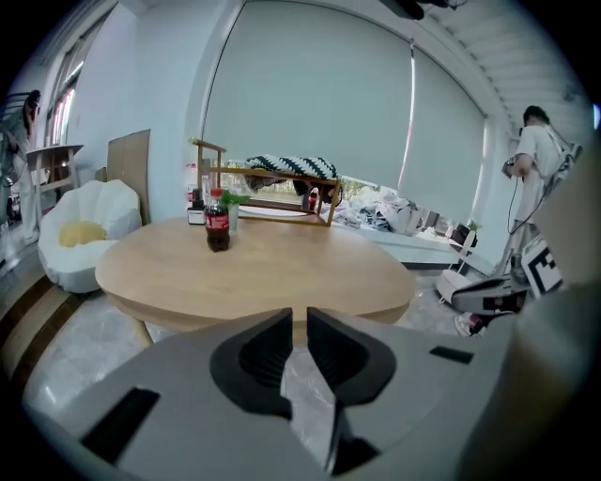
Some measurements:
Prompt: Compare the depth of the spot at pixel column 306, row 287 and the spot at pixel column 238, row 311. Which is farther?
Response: The spot at pixel column 306, row 287

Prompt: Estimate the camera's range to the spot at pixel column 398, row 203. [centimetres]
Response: ~108.4 cm

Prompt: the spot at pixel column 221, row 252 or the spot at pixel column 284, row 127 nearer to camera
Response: The spot at pixel column 221, row 252

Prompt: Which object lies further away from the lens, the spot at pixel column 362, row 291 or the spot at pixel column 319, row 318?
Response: The spot at pixel column 362, row 291

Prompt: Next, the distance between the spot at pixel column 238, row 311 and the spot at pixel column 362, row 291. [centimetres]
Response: ~26.0 cm

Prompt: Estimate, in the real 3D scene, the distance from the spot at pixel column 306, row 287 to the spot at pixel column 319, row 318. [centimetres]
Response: ~20.2 cm

